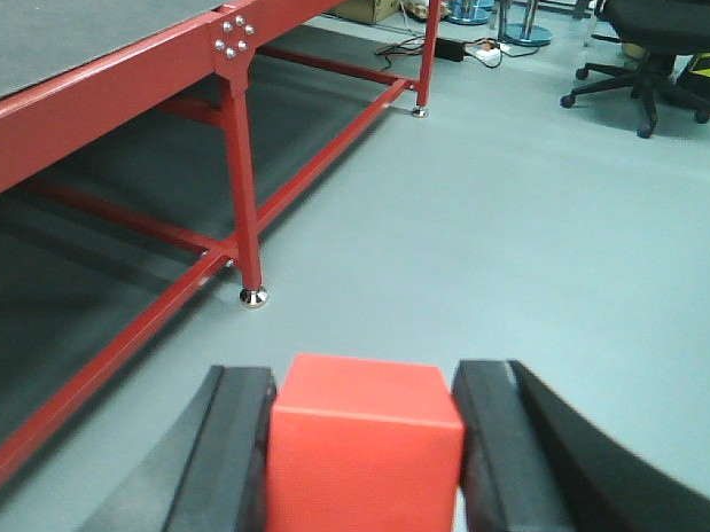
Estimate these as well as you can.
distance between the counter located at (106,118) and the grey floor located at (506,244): 1.32m
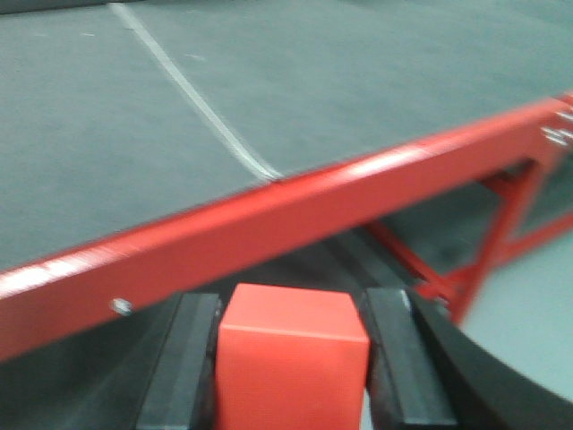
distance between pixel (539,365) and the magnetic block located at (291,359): 1.47m
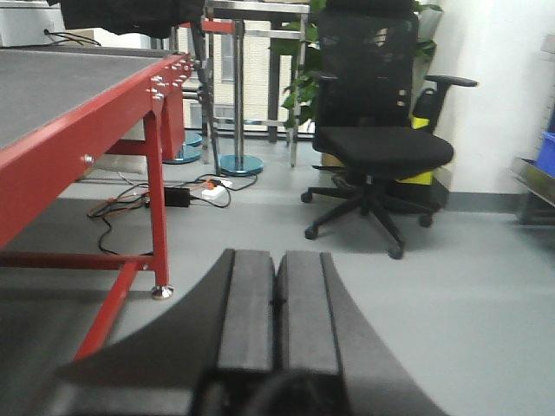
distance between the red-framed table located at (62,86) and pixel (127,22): 0.66m
